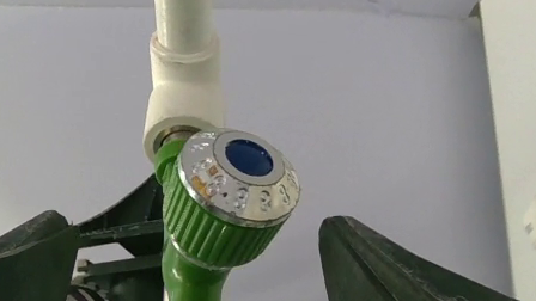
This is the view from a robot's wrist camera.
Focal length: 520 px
Operator: From the fingertips, how far forward (along the gripper axis) is the green faucet at (225, 176)? Measure in cm.
Robot: 1 centimeter
